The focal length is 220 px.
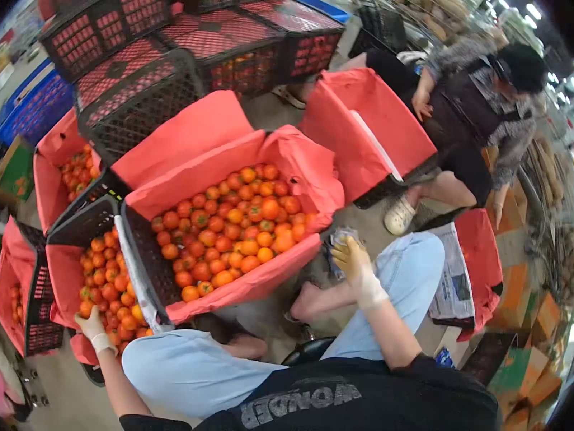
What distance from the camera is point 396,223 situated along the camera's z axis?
0.821 meters

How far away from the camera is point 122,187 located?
58.9 cm

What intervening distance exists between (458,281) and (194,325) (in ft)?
3.138

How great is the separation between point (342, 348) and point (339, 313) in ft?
1.012

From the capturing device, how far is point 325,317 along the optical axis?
741 mm

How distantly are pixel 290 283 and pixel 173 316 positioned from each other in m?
0.446

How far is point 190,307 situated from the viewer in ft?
1.392

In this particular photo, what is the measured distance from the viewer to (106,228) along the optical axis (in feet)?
1.919

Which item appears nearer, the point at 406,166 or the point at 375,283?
the point at 375,283

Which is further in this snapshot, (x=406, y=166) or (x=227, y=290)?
(x=406, y=166)

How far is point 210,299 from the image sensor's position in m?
0.439

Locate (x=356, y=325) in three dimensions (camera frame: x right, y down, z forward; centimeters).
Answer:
(17.4, 27.1, 48.2)

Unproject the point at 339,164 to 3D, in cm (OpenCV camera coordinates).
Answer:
(19.9, -19.2, 81.1)

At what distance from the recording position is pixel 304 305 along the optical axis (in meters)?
0.619

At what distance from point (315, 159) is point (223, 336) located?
607 millimetres

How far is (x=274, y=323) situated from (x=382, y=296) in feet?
1.552

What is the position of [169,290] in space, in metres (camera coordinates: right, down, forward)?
(-0.323, 0.205, 0.525)

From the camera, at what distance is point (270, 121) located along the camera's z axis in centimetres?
102.8

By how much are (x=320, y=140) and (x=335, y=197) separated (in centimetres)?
27.9

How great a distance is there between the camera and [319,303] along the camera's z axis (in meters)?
0.588

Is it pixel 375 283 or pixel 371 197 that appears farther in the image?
pixel 371 197
